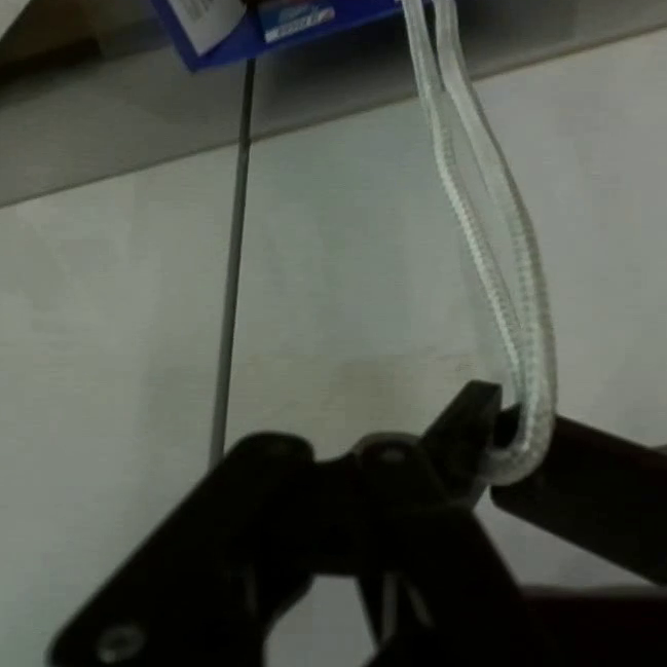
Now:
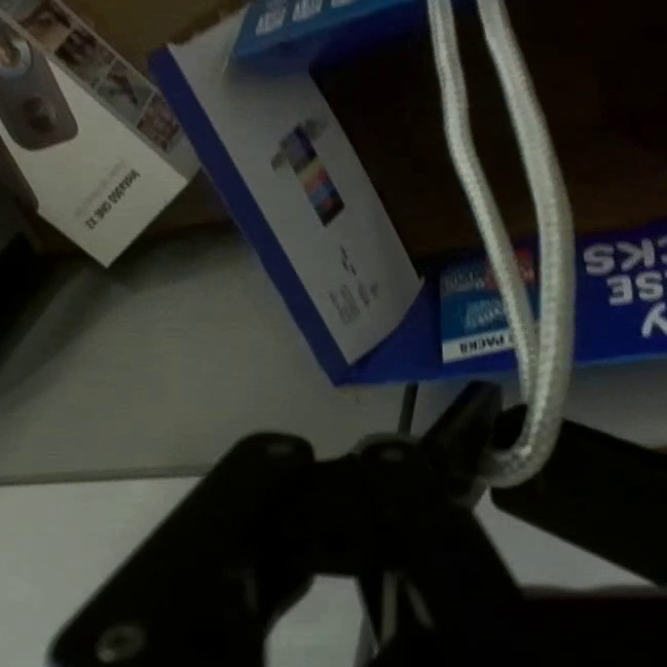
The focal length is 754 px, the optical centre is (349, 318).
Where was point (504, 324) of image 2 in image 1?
[309, 13]
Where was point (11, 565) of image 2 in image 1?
out of view
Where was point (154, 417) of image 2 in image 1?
[38, 169]
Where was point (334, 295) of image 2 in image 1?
out of view
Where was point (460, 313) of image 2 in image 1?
[275, 16]
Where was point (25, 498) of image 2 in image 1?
out of view
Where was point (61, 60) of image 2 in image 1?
out of view
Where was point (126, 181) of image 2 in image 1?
out of view
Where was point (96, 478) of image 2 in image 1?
out of view
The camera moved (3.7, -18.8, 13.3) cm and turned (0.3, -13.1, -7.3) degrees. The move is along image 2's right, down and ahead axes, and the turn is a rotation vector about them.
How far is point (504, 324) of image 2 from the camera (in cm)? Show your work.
Match in image 1: (309, 13)
Lens distortion: small
Corrected for the turn = (309, 13) rotated by (-0.3, 13.1, 7.3) degrees = (522, 20)
Disparity in y = 20 - 324 = -304 px
Pixels from centre = 20 - 318 = -298 px
Depth = (focal length × move down - pixels from centre × move ahead) / disparity = (754 × (-18.8) - (-298) × 13.3) / (-304) = (-14175.2 - (-3963.4)) / (-304) = -10211.8 / (-304) = 33.6 cm
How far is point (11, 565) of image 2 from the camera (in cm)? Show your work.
Match in image 1: out of view, so can't triangulate
Depth ≈ 39.8 cm
